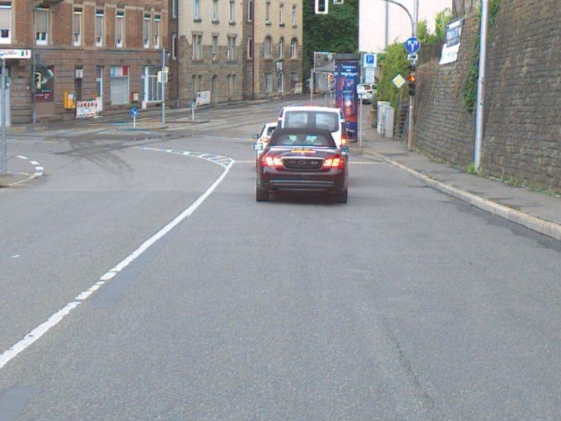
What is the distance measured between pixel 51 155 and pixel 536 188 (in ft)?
92.1

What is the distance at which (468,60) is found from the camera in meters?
39.1

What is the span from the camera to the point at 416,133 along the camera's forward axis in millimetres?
49730

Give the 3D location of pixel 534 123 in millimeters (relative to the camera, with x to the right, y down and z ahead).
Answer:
(5790, -1883, 26873)

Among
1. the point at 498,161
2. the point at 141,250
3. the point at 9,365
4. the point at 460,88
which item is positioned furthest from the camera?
the point at 460,88

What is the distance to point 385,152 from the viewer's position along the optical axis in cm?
4949

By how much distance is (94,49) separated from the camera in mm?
79346

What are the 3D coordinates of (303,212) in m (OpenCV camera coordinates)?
(0.40, 0.03, 20.45)

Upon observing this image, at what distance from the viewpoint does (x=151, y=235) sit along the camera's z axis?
1600cm

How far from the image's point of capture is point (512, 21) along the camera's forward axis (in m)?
32.2

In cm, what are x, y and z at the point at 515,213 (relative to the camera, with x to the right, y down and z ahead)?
(400, 5, 2018)

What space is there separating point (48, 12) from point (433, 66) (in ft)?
111

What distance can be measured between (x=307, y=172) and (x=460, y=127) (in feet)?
54.4

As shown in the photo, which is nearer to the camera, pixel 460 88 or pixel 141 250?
pixel 141 250

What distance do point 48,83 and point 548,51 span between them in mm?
52087

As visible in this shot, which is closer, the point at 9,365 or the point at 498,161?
the point at 9,365

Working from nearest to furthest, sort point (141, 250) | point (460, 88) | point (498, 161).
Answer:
point (141, 250) → point (498, 161) → point (460, 88)

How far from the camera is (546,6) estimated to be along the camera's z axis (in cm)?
2772

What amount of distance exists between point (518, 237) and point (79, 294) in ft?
27.5

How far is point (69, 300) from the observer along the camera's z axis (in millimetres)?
10029

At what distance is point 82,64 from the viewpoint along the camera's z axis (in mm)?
77686

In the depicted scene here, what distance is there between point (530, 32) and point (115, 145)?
29.2 metres
